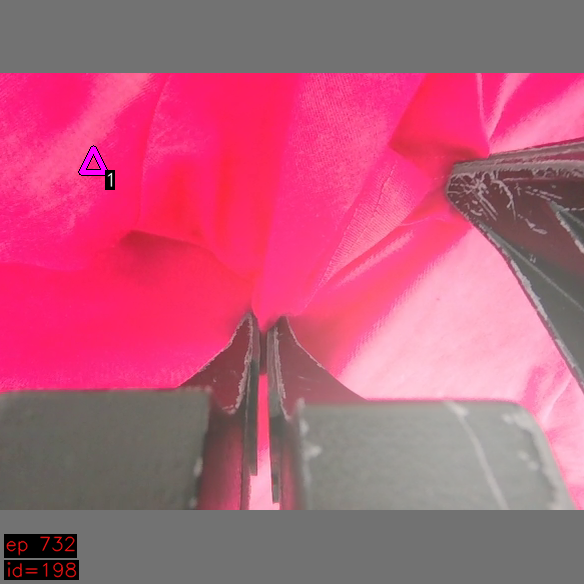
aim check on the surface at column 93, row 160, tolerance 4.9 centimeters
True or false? false
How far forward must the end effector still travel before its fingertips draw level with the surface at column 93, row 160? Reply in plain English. Around 1.7 centimeters to go.
